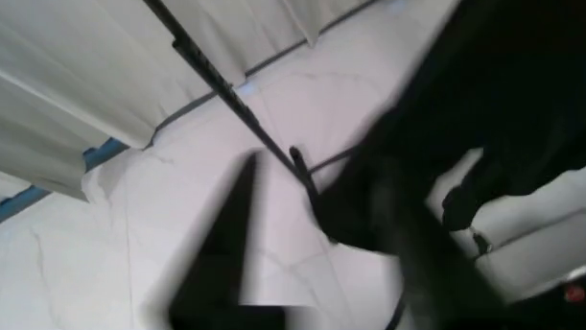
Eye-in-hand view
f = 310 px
How much distance separates the camera from the spot at <238, 22>? Answer in a sentence.
Measured from the camera, the spot at <238, 22> is 1.36 m away.
Please tell me the depth of the spot at <430, 8> as seen from the camera. Answer in a sentence.
The z-distance from the camera to the spot at <430, 8> is 1.32 m.
What's the camera's distance to the spot at <286, 140>? Answer in a sentence.
As far as I can tell, the spot at <286, 140> is 1.31 m from the camera.
Which of these is closer to the viewer: the spot at <34, 56> or the spot at <319, 20>? Answer in a sentence.
In the depth comparison of the spot at <34, 56> and the spot at <319, 20>, the closer one is the spot at <34, 56>.
From where this photo was taken, how far away is the spot at <42, 25>? Answer in a sentence.
The estimated depth of the spot at <42, 25> from the camera is 1.06 m.
Does the spot at <10, 141> sit beyond the 3 m mark from the camera? (yes/no)
no
Now find how far the spot at <238, 22> is from the spot at <319, 20>. Answer in a sentence.
The actual distance between the spot at <319, 20> and the spot at <238, 22> is close to 0.37 m.
Any idea how far the spot at <42, 25> is from the spot at <286, 140>? Answer in a sentence.
A straight line from the spot at <42, 25> to the spot at <286, 140> would be 0.95 m long.
